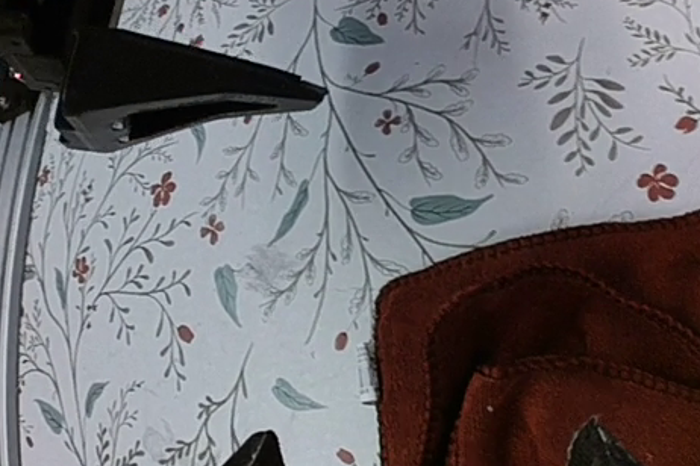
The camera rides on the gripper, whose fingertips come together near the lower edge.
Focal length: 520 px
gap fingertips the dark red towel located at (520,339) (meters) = 0.089
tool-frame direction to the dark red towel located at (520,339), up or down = down
